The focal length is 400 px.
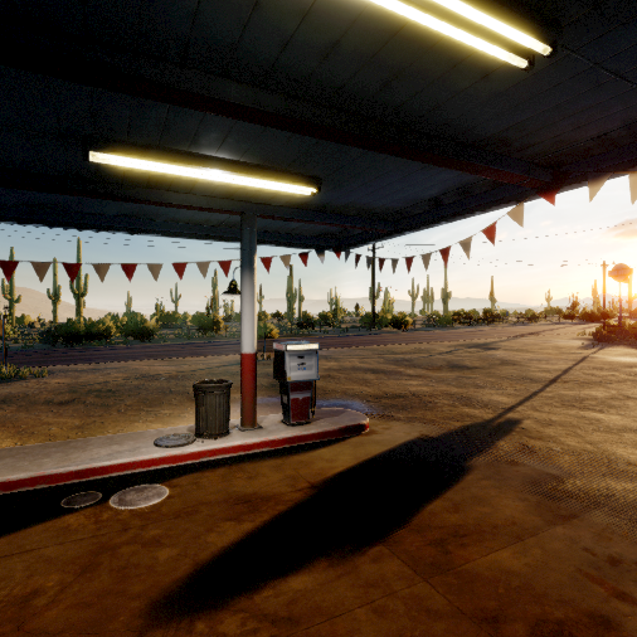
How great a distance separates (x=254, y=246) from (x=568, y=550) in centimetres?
613

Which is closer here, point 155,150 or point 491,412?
point 155,150

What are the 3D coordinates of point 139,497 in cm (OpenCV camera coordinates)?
(-222, 223, 507)

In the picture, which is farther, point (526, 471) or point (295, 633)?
point (526, 471)

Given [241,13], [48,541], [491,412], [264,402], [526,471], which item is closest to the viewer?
[241,13]

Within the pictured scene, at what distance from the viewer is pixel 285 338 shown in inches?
1161

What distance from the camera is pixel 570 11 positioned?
2646 millimetres

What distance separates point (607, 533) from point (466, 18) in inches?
196

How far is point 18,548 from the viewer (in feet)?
13.2

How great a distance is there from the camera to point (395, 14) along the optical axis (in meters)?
2.70

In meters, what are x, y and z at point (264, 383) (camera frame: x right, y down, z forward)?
(-1.59, 1.94, 12.14)

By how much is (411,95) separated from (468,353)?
16360mm

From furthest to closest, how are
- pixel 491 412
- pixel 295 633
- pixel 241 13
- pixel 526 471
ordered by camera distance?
pixel 491 412
pixel 526 471
pixel 295 633
pixel 241 13

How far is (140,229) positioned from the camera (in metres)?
8.61

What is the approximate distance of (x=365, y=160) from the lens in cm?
528

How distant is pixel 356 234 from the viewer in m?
10.1

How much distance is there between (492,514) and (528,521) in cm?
36

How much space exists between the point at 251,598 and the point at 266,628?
0.35 metres

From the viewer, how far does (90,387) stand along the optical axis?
1139 cm

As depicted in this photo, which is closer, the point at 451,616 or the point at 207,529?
the point at 451,616

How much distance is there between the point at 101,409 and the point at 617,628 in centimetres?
962

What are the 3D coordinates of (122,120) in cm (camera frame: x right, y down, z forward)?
(-204, -207, 424)

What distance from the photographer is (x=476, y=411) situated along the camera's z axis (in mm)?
9228
